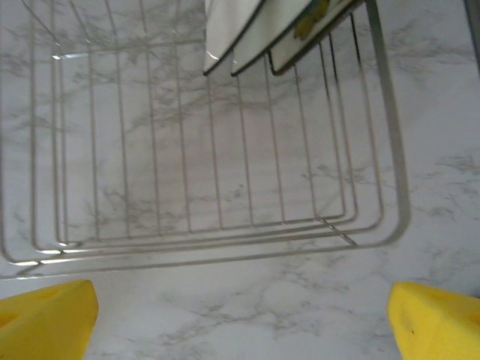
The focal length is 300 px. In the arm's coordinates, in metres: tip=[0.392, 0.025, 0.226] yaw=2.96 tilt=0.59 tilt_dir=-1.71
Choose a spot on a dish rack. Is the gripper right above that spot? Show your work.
Dish rack: at (142, 163)
Spot straight below the gripper: (249, 250)
Offset right in the picture ≈ -0.113 m
Offset up in the picture ≈ 0.092 m
Picture right, in the arm's axes = (cos(yaw), sin(yaw)) = (cos(2.96), sin(2.96)) = (-0.984, 0.181)
Picture up, in the arm's axes = (-sin(yaw), cos(yaw)) = (-0.181, -0.984)
Move = offset right · picture right + offset up · picture up = -0.113 · (-0.984, 0.181) + 0.092 · (-0.181, -0.984) = (0.095, -0.111) m
Goal = tip + move = (0.392, 0.025) + (0.095, -0.111) = (0.487, -0.086) m
Length of the move = √(0.095² + (-0.111)²) = 0.146 m
Lined up (within 0.02 m)? 0.146 ≥ 0.02, so no
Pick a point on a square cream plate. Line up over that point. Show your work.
Square cream plate: at (229, 16)
Spot straight below the gripper: (249, 250)
Offset right in the picture ≈ -0.013 m
Offset up in the picture ≈ 0.189 m
Picture right, in the arm's axes = (cos(yaw), sin(yaw)) = (cos(2.96), sin(2.96)) = (-0.984, 0.181)
Picture up, in the arm's axes = (-sin(yaw), cos(yaw)) = (-0.181, -0.984)
Move = offset right · picture right + offset up · picture up = -0.013 · (-0.984, 0.181) + 0.189 · (-0.181, -0.984) = (-0.021, -0.188) m
Goal = tip + move = (0.392, 0.025) + (-0.021, -0.188) = (0.371, -0.163) m
Length of the move = √((-0.021)² + (-0.188)²) = 0.189 m
Lined up already (within 0.02 m)? 0.189 ≥ 0.02, so no
